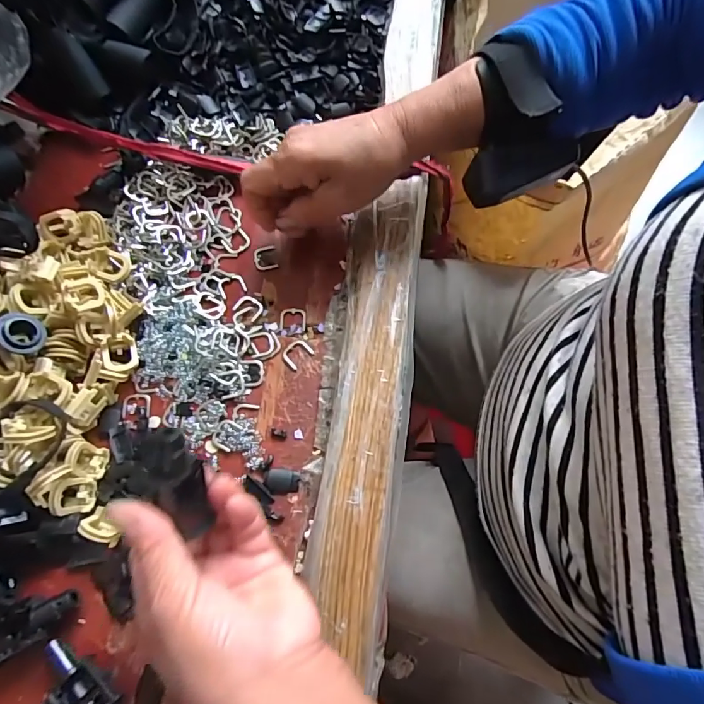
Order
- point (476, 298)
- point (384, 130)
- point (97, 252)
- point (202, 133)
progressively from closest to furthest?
point (384, 130), point (97, 252), point (202, 133), point (476, 298)

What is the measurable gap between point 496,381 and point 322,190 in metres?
0.19

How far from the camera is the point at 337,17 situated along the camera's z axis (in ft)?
1.30

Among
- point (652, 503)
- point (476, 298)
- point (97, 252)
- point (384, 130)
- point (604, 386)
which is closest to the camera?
point (652, 503)

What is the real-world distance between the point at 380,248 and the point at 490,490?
0.19 m

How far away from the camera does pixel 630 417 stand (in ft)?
0.55

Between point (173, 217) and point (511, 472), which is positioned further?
point (173, 217)

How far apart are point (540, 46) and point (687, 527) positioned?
10.07 inches

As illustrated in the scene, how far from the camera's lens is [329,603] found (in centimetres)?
26.5

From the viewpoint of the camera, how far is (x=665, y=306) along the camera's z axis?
0.16m

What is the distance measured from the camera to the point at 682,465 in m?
0.14

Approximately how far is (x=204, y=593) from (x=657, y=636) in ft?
0.54

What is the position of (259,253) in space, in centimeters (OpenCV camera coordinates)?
(-7.0, -7.4, 35.1)

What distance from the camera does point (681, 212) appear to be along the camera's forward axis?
0.17 meters

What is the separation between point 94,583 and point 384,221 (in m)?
0.30

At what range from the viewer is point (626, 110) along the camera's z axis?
0.975 feet

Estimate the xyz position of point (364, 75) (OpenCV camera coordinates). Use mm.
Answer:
(11, -231, 388)

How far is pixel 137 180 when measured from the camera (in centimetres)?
36.1

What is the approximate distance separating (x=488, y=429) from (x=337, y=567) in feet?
0.51

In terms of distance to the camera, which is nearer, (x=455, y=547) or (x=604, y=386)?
(x=604, y=386)

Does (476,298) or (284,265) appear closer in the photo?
(284,265)

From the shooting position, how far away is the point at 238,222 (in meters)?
0.36

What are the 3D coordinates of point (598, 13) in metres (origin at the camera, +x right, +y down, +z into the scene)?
(0.140, -0.192, 0.264)
